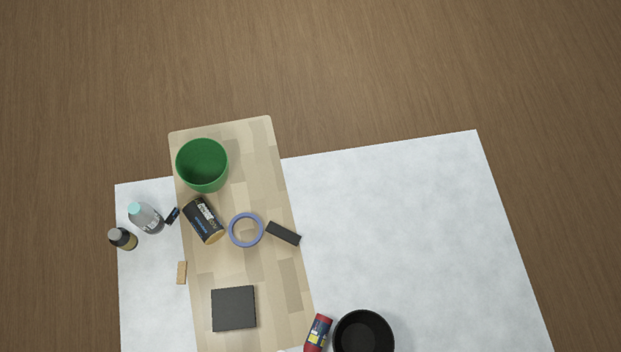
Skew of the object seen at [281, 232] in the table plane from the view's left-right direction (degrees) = 26
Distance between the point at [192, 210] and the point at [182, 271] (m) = 0.165
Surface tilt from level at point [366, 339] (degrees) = 0
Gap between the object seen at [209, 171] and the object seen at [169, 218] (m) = 0.067
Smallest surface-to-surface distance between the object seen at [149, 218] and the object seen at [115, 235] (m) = 0.024
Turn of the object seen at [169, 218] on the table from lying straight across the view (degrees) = 60
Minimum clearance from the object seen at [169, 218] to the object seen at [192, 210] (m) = 0.014
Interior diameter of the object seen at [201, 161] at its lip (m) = 0.134
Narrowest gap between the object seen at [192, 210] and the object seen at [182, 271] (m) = 0.066
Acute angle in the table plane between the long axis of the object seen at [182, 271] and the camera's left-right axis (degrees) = 89
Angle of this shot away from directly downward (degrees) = 20
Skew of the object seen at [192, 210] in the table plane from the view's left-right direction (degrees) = 52
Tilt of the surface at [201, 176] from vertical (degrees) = 90
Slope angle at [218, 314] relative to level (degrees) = 0
